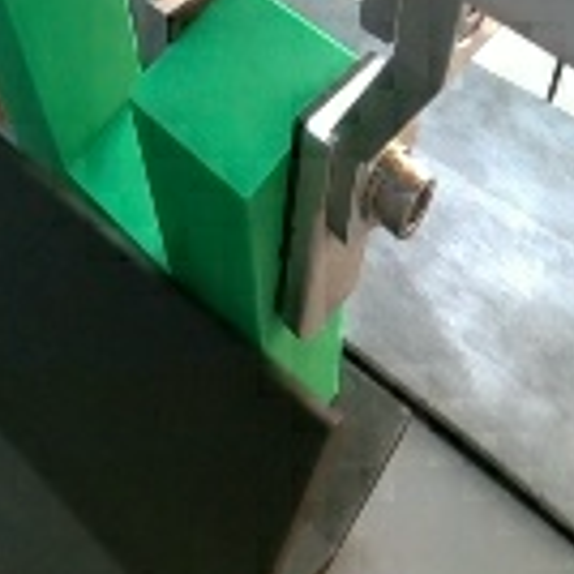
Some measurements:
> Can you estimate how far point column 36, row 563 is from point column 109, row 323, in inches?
1.6 inches
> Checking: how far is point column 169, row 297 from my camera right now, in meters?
0.139 meters
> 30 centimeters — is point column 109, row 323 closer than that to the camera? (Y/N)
Y
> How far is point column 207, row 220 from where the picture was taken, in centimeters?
12.0 centimeters
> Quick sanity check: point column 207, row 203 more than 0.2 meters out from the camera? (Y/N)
N
